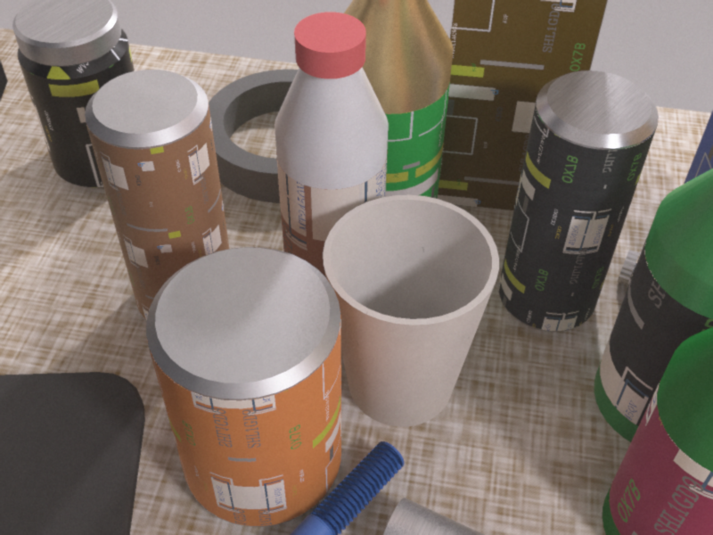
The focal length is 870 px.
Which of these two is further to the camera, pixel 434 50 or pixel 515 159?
pixel 515 159

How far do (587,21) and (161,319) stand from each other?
9.93 inches

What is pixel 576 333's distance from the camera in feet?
1.521

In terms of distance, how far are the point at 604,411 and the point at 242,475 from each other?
18.4 centimetres

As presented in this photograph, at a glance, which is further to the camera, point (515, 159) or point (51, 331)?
point (515, 159)

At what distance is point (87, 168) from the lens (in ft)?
1.691

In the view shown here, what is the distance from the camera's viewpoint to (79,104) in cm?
48.1

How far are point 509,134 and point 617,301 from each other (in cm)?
11.0

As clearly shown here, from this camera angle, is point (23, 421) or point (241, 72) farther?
point (241, 72)

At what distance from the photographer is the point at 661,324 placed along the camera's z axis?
0.361 metres

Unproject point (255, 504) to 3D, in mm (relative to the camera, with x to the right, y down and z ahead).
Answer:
(-43, 100, 369)

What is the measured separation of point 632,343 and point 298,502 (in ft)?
0.533

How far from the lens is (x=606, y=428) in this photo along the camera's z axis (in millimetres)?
425

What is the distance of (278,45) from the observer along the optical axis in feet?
6.970

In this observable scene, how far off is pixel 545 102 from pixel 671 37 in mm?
1978

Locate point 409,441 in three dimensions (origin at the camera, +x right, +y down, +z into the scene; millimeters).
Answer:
(25, 84, 419)

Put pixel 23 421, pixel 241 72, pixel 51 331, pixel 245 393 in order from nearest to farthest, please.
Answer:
pixel 245 393
pixel 23 421
pixel 51 331
pixel 241 72

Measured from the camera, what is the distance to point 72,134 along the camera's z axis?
49.6 cm

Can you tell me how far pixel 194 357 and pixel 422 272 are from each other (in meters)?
0.142

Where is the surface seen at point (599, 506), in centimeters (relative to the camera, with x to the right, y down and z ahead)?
(11.1, 10.9, 39.8)

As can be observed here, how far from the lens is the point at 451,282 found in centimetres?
41.4

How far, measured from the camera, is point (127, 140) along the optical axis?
36.3cm

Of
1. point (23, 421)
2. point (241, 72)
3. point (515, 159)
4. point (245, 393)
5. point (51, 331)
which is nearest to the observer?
point (245, 393)
